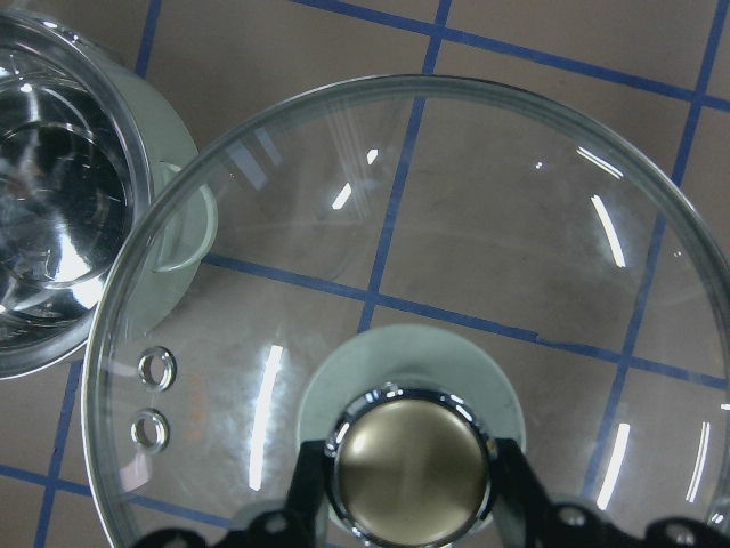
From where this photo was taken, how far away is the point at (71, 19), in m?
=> 0.455 m.
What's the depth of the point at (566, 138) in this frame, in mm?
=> 196 mm.
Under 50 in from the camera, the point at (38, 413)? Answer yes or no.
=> Yes.
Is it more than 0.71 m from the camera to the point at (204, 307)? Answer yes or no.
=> No.
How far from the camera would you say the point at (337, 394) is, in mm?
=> 158 mm.
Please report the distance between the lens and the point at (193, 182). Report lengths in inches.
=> 7.8 in.
